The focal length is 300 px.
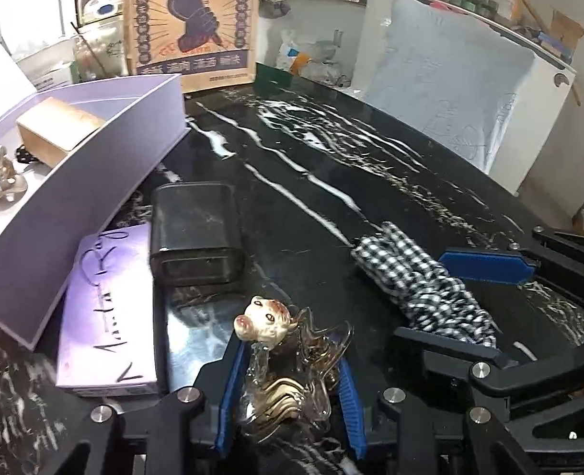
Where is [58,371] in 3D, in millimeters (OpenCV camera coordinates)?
(-102, 55, 87)

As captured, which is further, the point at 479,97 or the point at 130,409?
the point at 479,97

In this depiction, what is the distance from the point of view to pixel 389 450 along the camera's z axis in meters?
0.06

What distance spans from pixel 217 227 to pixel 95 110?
0.25 metres

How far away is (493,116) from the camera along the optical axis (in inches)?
23.57

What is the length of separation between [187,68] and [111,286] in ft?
0.92

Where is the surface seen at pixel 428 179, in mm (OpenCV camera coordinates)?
(118, -53, 234)

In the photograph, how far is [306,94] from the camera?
0.34m

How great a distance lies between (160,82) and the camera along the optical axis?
213 mm

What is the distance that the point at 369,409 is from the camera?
0.07 meters

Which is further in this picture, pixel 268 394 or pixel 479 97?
pixel 479 97

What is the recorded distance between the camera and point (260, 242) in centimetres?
16.7

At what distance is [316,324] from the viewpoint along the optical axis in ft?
0.45

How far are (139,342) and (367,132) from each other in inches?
10.54

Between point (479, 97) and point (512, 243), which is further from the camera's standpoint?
point (479, 97)

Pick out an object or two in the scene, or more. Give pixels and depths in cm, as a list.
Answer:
- black marble table (314, 169): 22.1 cm
- open lilac box (50, 207): 11.4 cm
- flat lilac carton (108, 318): 10.9 cm
- dark tin (194, 231): 12.0 cm
- scrunchie (429, 284): 13.0 cm

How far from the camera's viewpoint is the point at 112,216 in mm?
168

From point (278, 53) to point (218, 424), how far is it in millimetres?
2332
